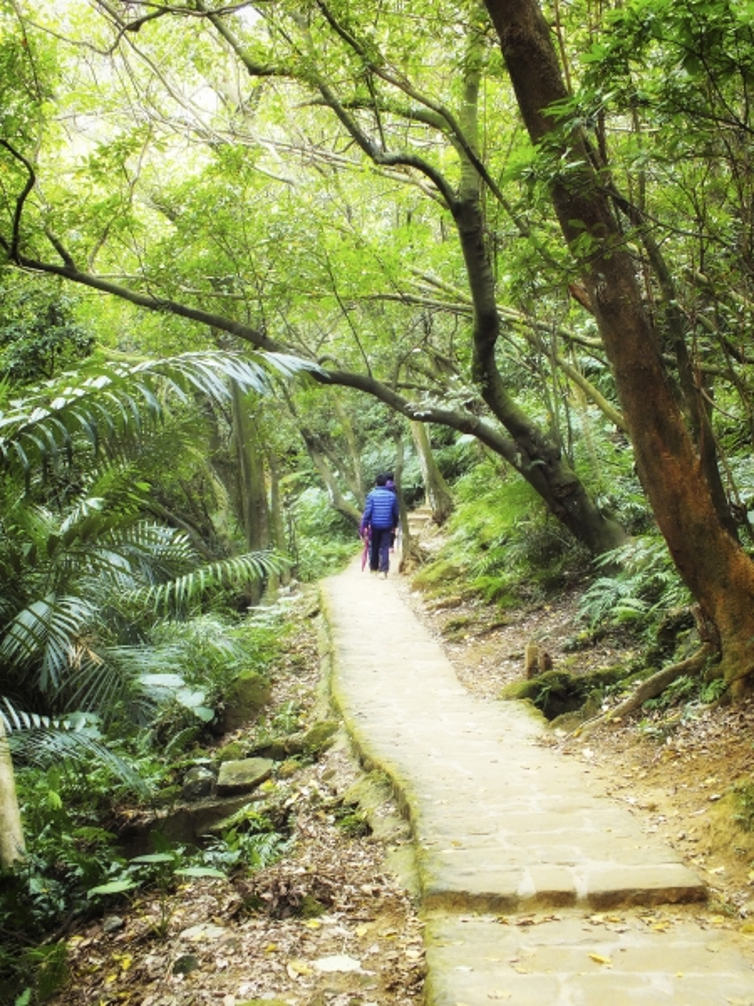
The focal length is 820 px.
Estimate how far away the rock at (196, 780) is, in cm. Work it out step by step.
Edge pixels: (198, 765), (198, 800)
Real size: about 26.2 cm
Apparent size = 800 - 765 = 35 px
Distance = focal length * real size / apparent size = 820 * 26.2 / 35 = 613.8 cm
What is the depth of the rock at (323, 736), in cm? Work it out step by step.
Edge pixels: (328, 719), (310, 753)
Real size: about 31.5 cm
Apparent size = sqrt((328 - 310)^2 + (753 - 719)^2) = 38 px
Distance = focal length * real size / apparent size = 820 * 31.5 / 38 = 679.7 cm
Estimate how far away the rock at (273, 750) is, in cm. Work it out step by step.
Edge pixels: (248, 756), (291, 750)
Real size: about 35.2 cm
Apparent size = sqrt((291 - 248)^2 + (756 - 750)^2) = 43 px
Distance = focal length * real size / apparent size = 820 * 35.2 / 43 = 671.3 cm
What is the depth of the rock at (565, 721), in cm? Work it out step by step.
Edge pixels: (551, 728), (584, 715)
Real size: about 26.8 cm
Apparent size = sqrt((584 - 551)^2 + (728 - 715)^2) = 35 px
Distance = focal length * real size / apparent size = 820 * 26.8 / 35 = 627.9 cm
